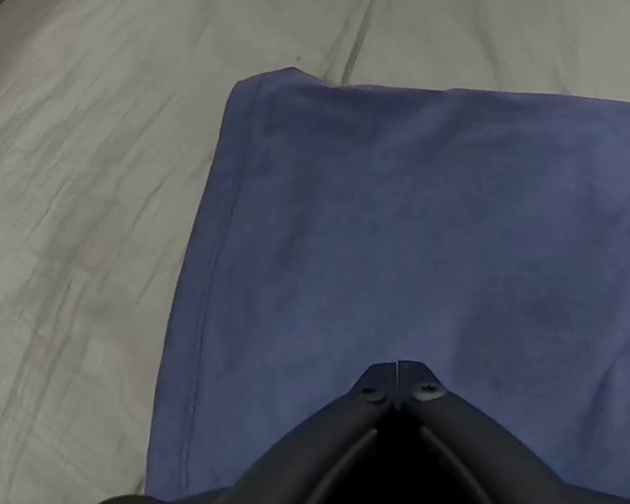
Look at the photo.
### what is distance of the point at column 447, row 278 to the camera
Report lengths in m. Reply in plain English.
The estimated depth of the point at column 447, row 278 from the camera is 0.17 m.

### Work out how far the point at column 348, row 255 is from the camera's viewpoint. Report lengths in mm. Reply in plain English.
The point at column 348, row 255 appears at a camera distance of 178 mm.

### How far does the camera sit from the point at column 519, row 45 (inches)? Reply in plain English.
The camera is separated from the point at column 519, row 45 by 9 in.

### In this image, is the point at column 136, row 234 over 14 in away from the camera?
No

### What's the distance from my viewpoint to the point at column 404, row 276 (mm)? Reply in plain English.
The distance from the camera to the point at column 404, row 276 is 170 mm.

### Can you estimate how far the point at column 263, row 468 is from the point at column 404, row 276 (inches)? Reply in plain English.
As the crow flies, the point at column 404, row 276 to the point at column 263, row 468 is 5 in.

